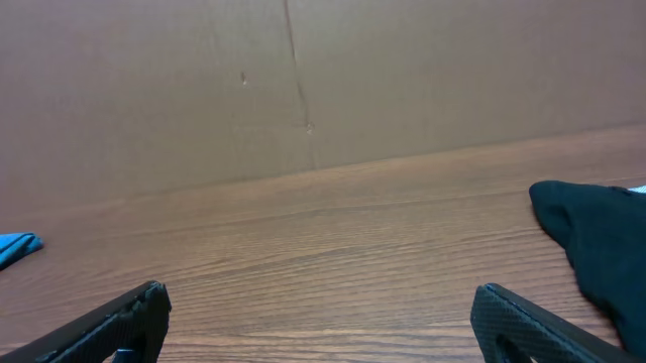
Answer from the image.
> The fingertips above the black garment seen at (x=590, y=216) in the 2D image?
no
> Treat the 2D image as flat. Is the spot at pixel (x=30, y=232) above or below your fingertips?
above
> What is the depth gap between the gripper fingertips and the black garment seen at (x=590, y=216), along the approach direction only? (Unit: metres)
0.212 metres
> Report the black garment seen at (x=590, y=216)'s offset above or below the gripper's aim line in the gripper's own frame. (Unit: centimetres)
down 9.7 centimetres
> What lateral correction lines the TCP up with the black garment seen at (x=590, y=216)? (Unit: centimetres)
right 27.1 centimetres
